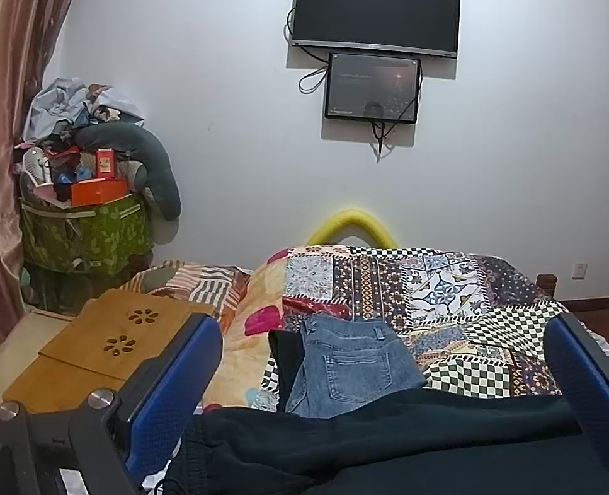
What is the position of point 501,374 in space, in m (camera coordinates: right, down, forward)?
(0.323, 0.225, 0.573)

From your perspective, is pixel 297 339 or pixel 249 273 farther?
pixel 249 273

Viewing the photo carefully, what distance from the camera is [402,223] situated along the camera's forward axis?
68.91 inches

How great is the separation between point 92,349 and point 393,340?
636mm

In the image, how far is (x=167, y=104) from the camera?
1687 millimetres

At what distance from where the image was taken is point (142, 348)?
0.77 m

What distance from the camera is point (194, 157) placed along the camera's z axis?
1.75m

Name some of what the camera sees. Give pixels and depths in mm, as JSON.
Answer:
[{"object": "dark pants", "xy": [381, 487], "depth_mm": 352}, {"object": "bed", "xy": [507, 342], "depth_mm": 654}, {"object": "wooden lap desk", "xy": [123, 342], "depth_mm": 773}]

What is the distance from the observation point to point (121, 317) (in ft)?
2.86

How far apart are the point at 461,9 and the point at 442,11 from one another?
12.9 cm

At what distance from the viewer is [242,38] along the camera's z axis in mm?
1558

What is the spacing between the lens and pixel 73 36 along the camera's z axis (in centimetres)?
161.7

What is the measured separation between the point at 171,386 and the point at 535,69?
6.330 ft

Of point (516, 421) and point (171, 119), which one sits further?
point (171, 119)

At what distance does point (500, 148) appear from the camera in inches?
62.15

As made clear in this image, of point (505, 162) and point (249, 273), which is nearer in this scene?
point (249, 273)

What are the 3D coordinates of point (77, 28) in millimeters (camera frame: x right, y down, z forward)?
(-1320, -1110, 1602)

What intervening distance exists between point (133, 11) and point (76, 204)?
3.284 feet
